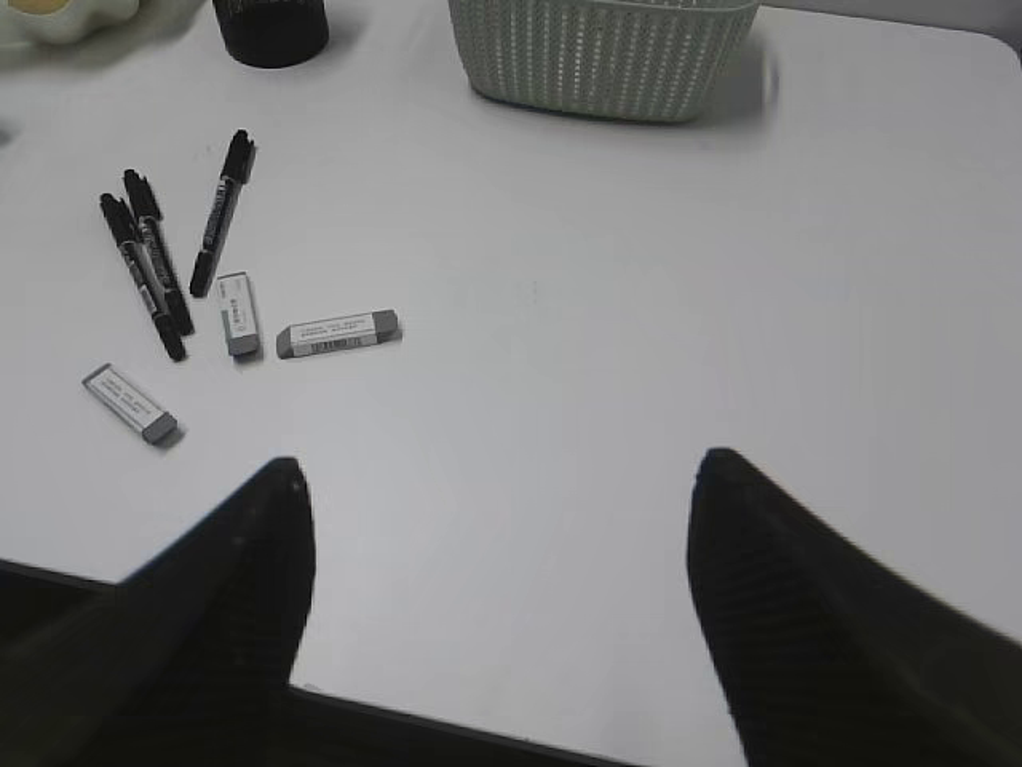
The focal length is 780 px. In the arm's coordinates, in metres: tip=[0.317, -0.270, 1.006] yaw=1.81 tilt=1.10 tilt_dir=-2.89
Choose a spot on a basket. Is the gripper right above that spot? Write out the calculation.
Basket: pixel (641, 59)
Spot straight below the gripper: below the picture
Gap right in the picture ≈ 0.088 m
Gap up in the picture ≈ 0.393 m
Picture right, in the arm's axes = (cos(yaw), sin(yaw)) = (cos(1.81), sin(1.81)) = (-0.237, 0.972)
Picture up, in the arm's axes = (-sin(yaw), cos(yaw)) = (-0.972, -0.237)
Move = gap right × picture right + gap up × picture up = 0.088 × (-0.237, 0.972) + 0.393 × (-0.972, -0.237) = (-0.403, -0.008) m
Target = tip + move = (0.317, -0.270) + (-0.403, -0.008) = (-0.086, -0.278) m
Length of the move = √((-0.403)² + (-0.008)²) = 0.403 m
Lined up (within 0.02 m)? 0.403 ≥ 0.02, so no
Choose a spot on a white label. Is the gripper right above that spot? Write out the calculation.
White label: pixel (107, 384)
Spot straight below the gripper: below the picture
Gap right in the picture ≈ -0.195 m
Gap up in the picture ≈ 0.176 m
Picture right, in the arm's axes = (cos(yaw), sin(yaw)) = (cos(1.81), sin(1.81)) = (-0.237, 0.972)
Picture up, in the arm's axes = (-sin(yaw), cos(yaw)) = (-0.972, -0.237)
Move = gap right × picture right + gap up × picture up = -0.195 × (-0.237, 0.972) + 0.176 × (-0.972, -0.237) = (-0.125, -0.231) m
Target = tip + move = (0.317, -0.270) + (-0.125, -0.231) = (0.192, -0.501) m
Length of the move = √((-0.125)² + (-0.231)²) = 0.263 m
Lined up (within 0.02 m)? 0.263 ≥ 0.02, so no
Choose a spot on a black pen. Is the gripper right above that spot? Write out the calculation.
Black pen: pixel (240, 155)
Spot straight below the gripper: below the picture
Gap right in the picture ≈ -0.165 m
Gap up in the picture ≈ 0.351 m
Picture right, in the arm's axes = (cos(yaw), sin(yaw)) = (cos(1.81), sin(1.81)) = (-0.237, 0.972)
Picture up, in the arm's axes = (-sin(yaw), cos(yaw)) = (-0.972, -0.237)
Move = gap right × picture right + gap up × picture up = -0.165 × (-0.237, 0.972) + 0.351 × (-0.972, -0.237) = (-0.302, -0.244) m
Target = tip + move = (0.317, -0.270) + (-0.302, -0.244) = (0.015, -0.514) m
Length of the move = √((-0.302)² + (-0.244)²) = 0.388 m
Lined up (within 0.02 m)? 0.388 ≥ 0.02, so no
